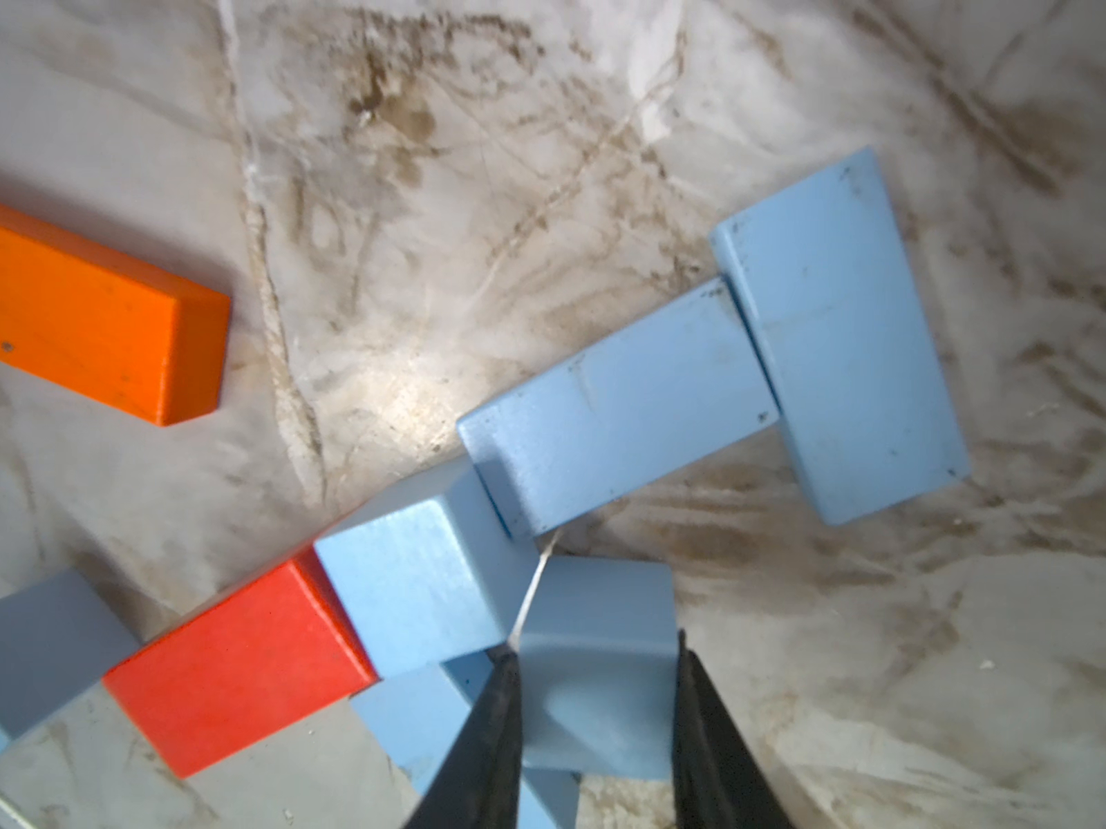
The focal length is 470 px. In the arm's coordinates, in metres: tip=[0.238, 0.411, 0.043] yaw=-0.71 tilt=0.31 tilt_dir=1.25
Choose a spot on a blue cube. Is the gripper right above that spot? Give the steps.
Blue cube: at (410, 596)
Where the gripper would land: (602, 677)
Error right in the image: about -0.035 m
Error up in the image: about 0.018 m
Image right, in the arm's axes = (cos(yaw), sin(yaw)) = (cos(-0.71), sin(-0.71)) = (0.758, -0.652)
Image up, in the arm's axes = (-sin(yaw), cos(yaw)) = (0.652, 0.758)
Move = error right * image right + error up * image up = -0.035 * (0.758, -0.652) + 0.018 * (0.652, 0.758) = (-0.015, 0.036) m
New position = tip + move = (0.238, 0.411) + (-0.015, 0.036) = (0.223, 0.447) m
Length of the move = sqrt((-0.015)^2 + 0.036^2) = 0.039 m
Lined up (within 0.02 m)? 0.039 >= 0.02, so no
